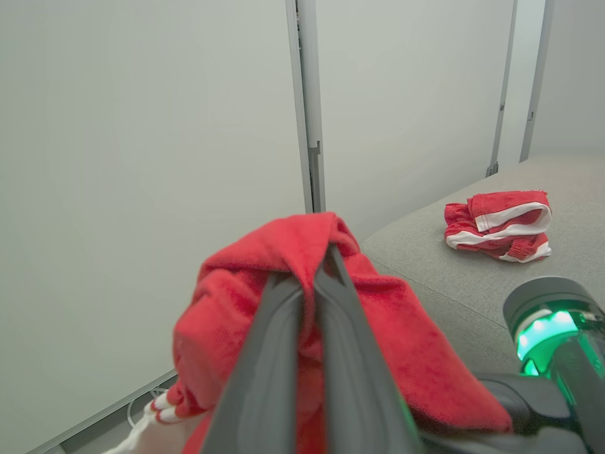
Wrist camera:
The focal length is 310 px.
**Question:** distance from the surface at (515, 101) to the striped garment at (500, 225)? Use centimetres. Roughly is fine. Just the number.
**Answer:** 108

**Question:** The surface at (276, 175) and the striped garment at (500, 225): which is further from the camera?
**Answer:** surface at (276, 175)

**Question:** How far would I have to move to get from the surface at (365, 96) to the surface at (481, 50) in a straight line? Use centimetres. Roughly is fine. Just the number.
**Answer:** 62

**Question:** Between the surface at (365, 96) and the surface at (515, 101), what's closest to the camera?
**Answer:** surface at (365, 96)

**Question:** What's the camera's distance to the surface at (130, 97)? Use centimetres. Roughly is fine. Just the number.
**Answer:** 52

